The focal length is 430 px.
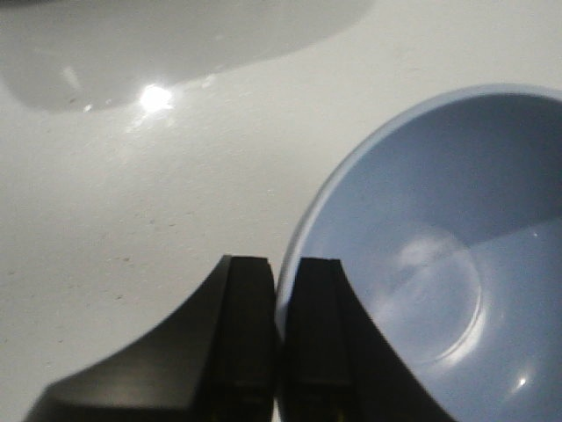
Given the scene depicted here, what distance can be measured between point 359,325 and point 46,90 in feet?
0.966

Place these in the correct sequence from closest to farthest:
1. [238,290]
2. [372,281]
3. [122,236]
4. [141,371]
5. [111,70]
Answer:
[141,371], [238,290], [372,281], [122,236], [111,70]

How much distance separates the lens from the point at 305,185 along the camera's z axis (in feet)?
0.955

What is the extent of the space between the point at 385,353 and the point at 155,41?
28.9 centimetres

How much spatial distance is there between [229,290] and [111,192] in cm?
21.4

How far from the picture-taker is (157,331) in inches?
3.15

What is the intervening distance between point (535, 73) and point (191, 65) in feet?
0.818

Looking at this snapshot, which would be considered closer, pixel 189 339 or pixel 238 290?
pixel 189 339

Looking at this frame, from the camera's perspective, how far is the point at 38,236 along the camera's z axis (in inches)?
11.02

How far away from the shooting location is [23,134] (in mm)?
294

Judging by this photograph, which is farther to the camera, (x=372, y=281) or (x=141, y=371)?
(x=372, y=281)

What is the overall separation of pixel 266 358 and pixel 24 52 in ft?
1.035

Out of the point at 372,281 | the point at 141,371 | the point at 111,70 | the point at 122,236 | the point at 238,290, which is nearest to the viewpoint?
the point at 141,371

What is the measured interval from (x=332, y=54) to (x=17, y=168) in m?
0.230

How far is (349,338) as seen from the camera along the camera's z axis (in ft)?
0.274

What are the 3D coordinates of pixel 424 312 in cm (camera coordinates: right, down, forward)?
(5.4, 4.6, 16.4)

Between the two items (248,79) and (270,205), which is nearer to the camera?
(270,205)

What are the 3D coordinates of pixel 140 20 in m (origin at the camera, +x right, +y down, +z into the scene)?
(-0.102, -0.123, 0.313)

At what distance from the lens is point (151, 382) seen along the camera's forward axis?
0.066m

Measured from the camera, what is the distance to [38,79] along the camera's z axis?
30.2 centimetres

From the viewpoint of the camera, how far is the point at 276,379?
2.99 inches

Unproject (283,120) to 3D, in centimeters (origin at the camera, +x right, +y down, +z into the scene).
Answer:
(0.1, -5.0, 30.1)

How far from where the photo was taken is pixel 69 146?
293 millimetres
